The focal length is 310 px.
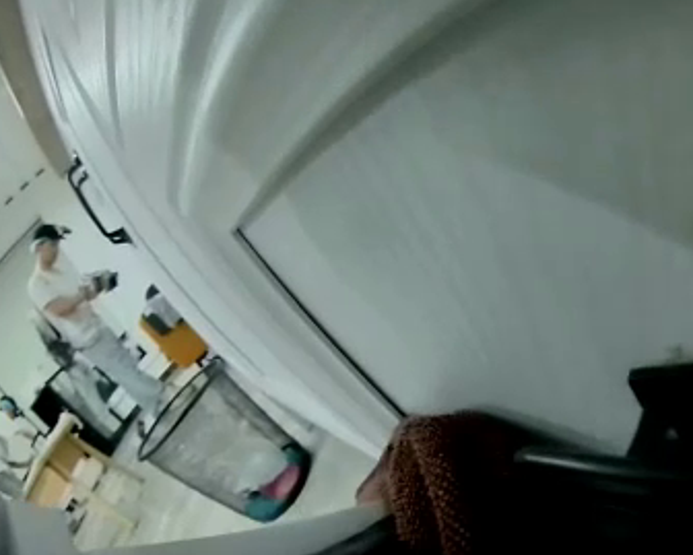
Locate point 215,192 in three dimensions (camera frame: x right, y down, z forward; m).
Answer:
(-0.032, -0.021, 0.080)

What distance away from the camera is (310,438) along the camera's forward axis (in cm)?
68.1

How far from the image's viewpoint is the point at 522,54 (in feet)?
0.076

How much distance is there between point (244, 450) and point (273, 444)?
0.062m

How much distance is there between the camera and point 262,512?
1.793ft

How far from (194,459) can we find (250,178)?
0.596m

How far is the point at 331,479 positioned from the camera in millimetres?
525

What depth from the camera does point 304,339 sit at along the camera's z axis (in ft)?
0.388

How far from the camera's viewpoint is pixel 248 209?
76 mm

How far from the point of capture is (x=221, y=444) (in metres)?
0.529

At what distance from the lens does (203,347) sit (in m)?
1.888

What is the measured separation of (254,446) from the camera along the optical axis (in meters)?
0.571

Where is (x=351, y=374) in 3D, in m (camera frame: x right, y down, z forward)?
(0.001, 0.034, 0.112)

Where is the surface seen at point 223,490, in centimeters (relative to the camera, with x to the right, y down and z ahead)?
(-26.3, 38.1, 53.9)
